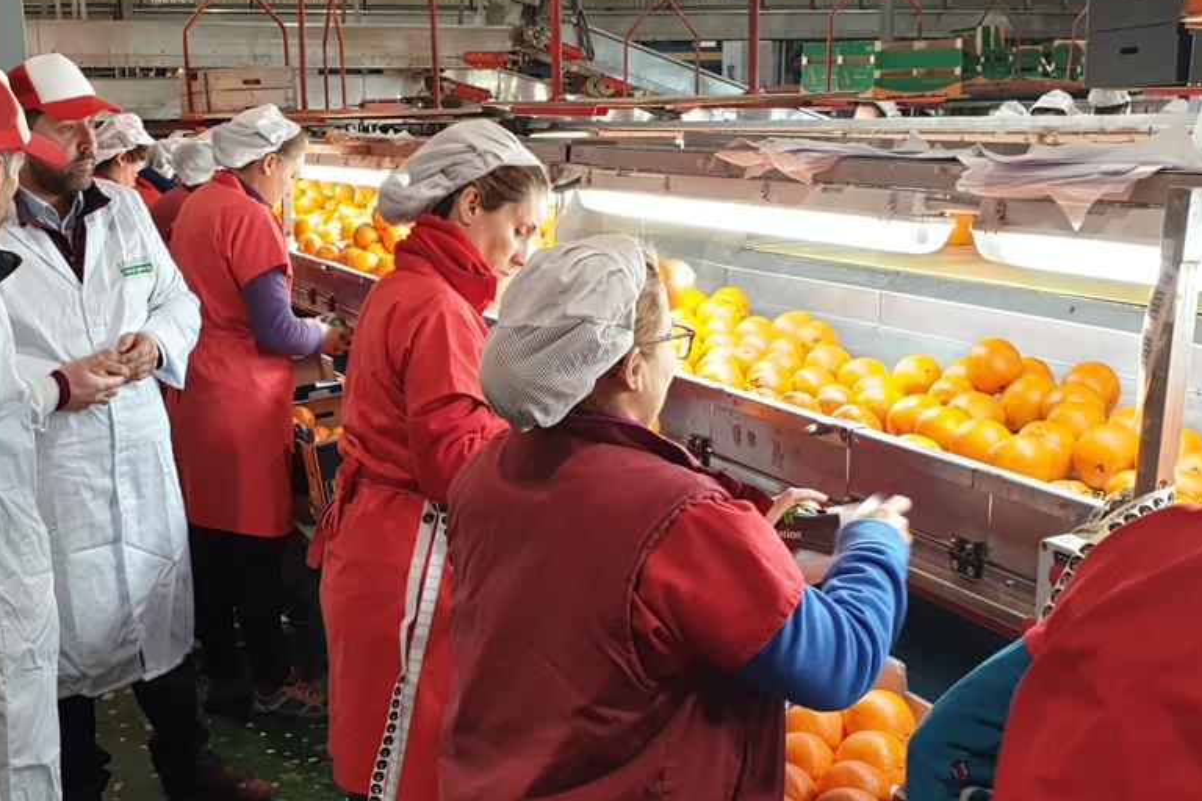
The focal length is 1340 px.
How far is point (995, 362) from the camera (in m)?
3.244
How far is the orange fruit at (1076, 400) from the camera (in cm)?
297.7
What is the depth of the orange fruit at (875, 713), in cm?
259.0
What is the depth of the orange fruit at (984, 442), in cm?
285.0
